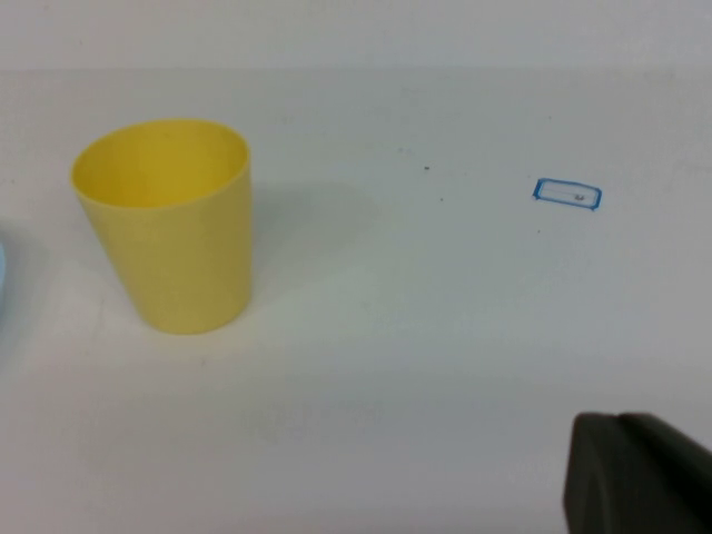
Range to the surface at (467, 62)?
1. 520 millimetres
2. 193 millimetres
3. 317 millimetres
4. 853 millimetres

1

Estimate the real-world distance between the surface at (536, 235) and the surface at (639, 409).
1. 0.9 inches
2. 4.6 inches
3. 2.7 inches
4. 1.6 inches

2

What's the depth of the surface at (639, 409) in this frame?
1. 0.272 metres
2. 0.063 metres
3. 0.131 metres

1

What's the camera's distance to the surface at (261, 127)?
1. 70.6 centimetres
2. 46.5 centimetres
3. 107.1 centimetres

2

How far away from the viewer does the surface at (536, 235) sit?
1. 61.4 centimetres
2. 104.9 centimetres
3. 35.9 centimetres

3

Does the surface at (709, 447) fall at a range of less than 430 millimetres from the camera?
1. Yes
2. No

1

